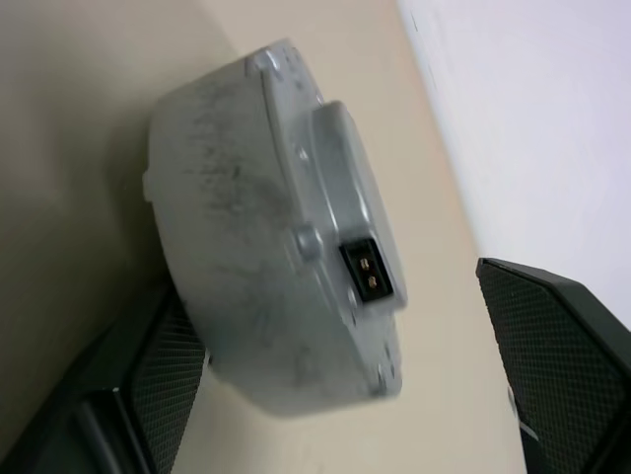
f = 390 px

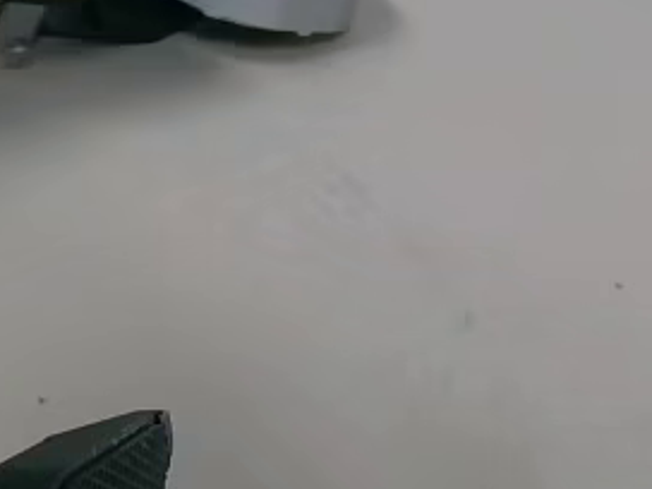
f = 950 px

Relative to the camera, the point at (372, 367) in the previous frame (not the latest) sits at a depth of 7.8 centimetres.
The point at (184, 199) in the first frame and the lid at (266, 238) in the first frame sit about 2.0 centimetres from each other.
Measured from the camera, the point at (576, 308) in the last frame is 23.1 centimetres away.
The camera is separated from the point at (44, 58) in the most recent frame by 31.4 centimetres.
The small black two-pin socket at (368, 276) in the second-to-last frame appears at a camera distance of 7.7 centimetres.
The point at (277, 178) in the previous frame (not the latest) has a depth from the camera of 7.0 centimetres.
